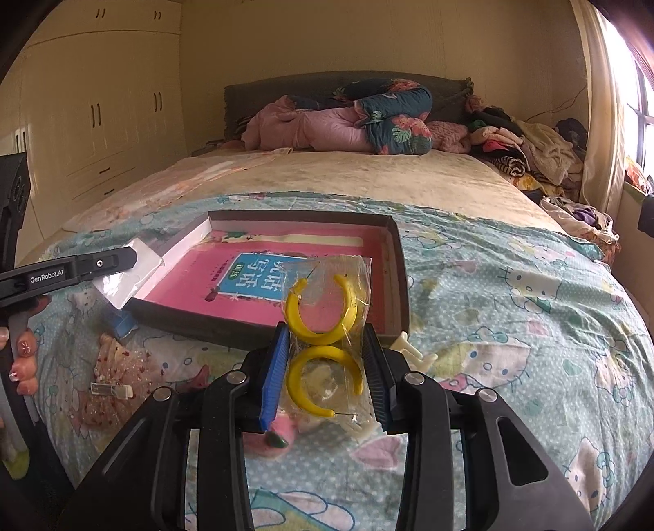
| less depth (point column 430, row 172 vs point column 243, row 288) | point column 243, row 288 |
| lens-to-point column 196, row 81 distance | 75.6 in |
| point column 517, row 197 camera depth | 23.9 in |
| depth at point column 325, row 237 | 14.4 in |
